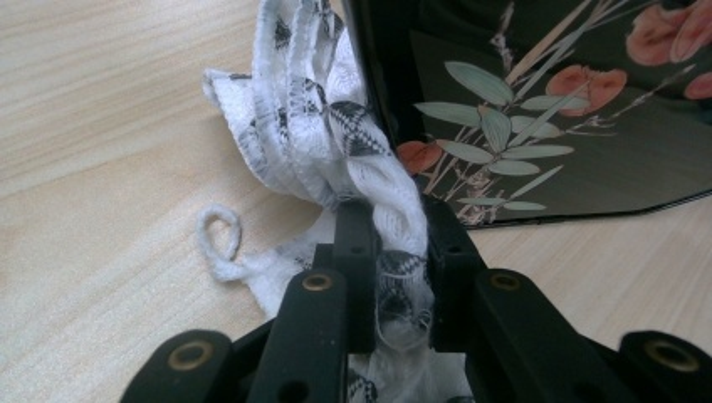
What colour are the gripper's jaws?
Black
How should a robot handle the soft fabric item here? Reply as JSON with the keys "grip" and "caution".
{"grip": "pinch a gathered fold firmly between the jaws", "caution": "lift slowly so the loose loop does not snag"}
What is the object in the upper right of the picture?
It is a dark, glossy tray-like object decorated with leaves and flowers.
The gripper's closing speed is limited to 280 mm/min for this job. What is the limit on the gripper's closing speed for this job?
The gripper's closing speed is limited to 280 mm/min.
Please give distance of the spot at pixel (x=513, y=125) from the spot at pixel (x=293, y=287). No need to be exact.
7 cm
